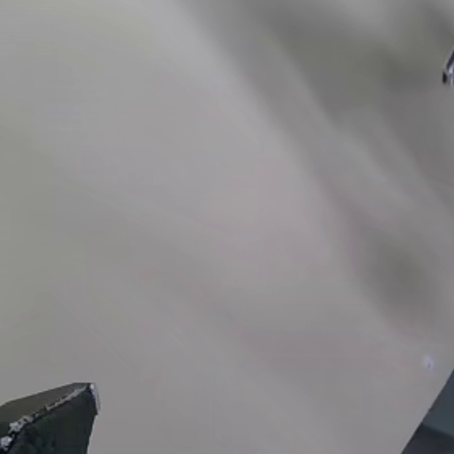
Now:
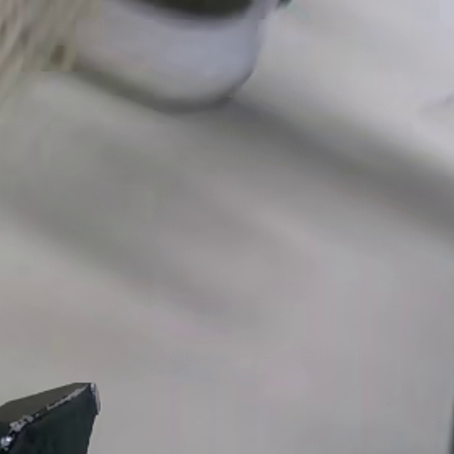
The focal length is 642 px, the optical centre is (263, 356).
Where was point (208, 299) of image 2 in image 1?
[282, 4]
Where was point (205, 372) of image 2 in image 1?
[248, 60]
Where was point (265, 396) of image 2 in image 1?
[309, 124]
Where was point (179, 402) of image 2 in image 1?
[204, 66]
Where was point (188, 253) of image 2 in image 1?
out of view
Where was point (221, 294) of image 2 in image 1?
[298, 10]
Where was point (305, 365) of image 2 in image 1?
[366, 129]
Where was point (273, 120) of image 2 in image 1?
out of view
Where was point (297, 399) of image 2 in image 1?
[345, 151]
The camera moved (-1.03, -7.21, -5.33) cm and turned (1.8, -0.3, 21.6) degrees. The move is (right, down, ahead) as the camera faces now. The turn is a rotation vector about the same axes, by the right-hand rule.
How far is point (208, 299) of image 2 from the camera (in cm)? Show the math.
Match in image 1: (282, 4)
Lens distortion: small
Corrected for the turn = (282, 4) rotated by (-1.8, 0.3, -21.6) degrees = (160, 46)
Shift in y = 46 - 299 = -253 px
Pixels from centre = 46 - 356 = -310 px
Depth = (focal length × move down - pixels from centre × move ahead) / shift = (642 × (-7.21) - (-310) × (-5.33)) / (-253) = (-4628.82 - 1652.3) / (-253) = -6281.12 / (-253) = 24.8 cm
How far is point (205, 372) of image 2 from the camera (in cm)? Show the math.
Match in image 1: (248, 60)
Lens distortion: small
Corrected for the turn = (248, 60) rotated by (-1.8, 0.3, -21.6) degrees = (149, 109)
Shift in y = 109 - 372 = -263 px
Pixels from centre = 109 - 356 = -247 px
Depth = (focal length × move down - pixels from centre × move ahead) / shift = (642 × (-7.21) - (-247) × (-5.33)) / (-263) = (-4628.82 - 1316.51) / (-263) = -5945.33 / (-263) = 22.6 cm
